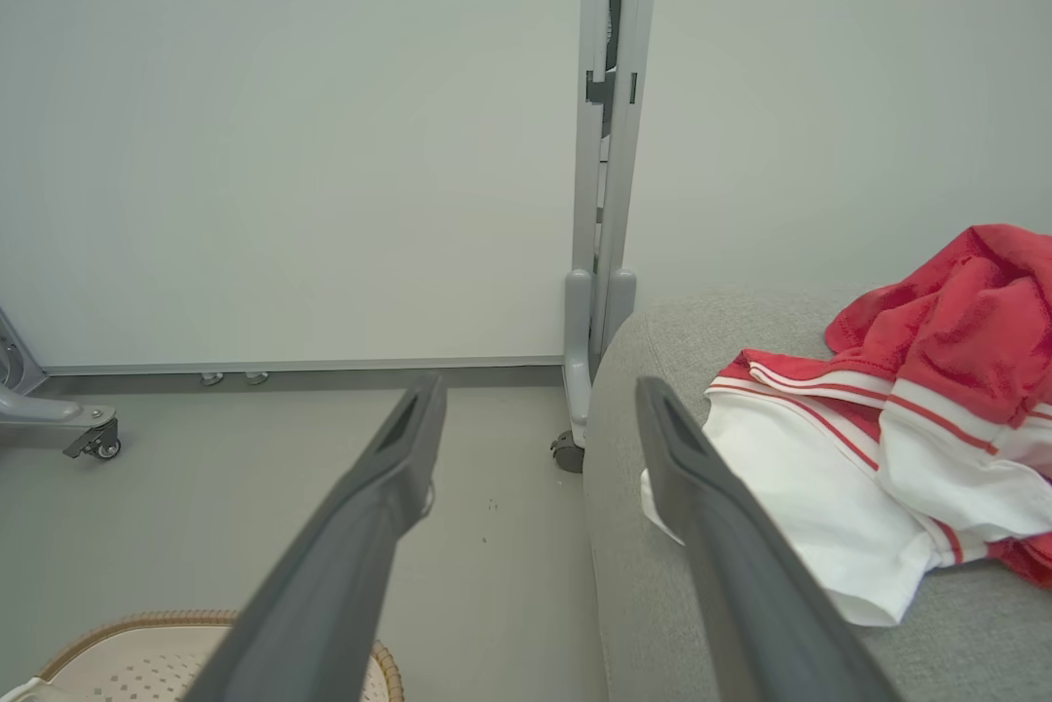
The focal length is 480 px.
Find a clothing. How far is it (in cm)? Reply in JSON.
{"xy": [926, 451], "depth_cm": 20.3}
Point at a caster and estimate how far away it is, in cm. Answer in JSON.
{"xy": [567, 451], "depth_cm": 69.1}
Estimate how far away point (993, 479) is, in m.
0.18
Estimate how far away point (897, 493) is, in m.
0.21
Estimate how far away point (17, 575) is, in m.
0.58
